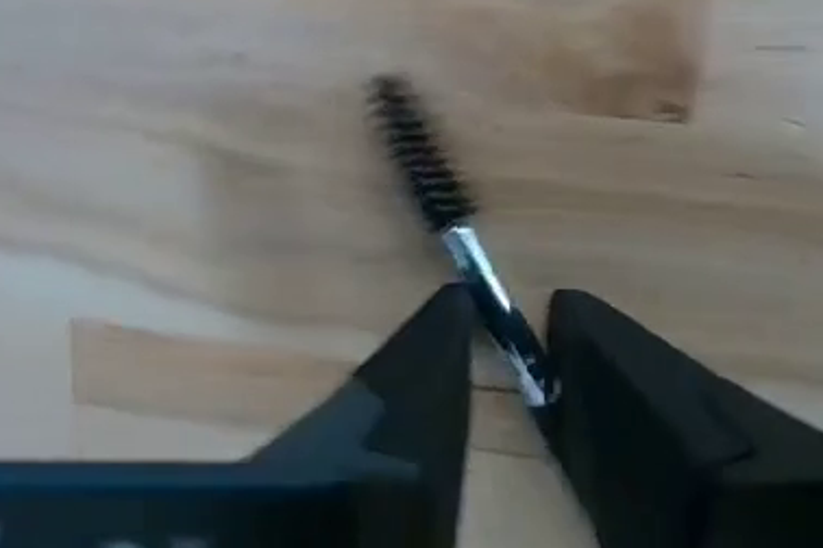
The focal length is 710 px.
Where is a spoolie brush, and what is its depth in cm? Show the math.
Position in the image: (440, 194)
Endpoints: (378, 76), (550, 404)
Size in the image = sqrt((550 - 378)^2 + (404 - 76)^2) = 370 px
Actual size: about 5.2 cm
Distance = focal length * actual size / size in the image = 710 * 5.2 / 370 = 10.0 cm
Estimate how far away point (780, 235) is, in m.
0.09
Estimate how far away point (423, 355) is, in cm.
7.8
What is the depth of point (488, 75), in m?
0.10
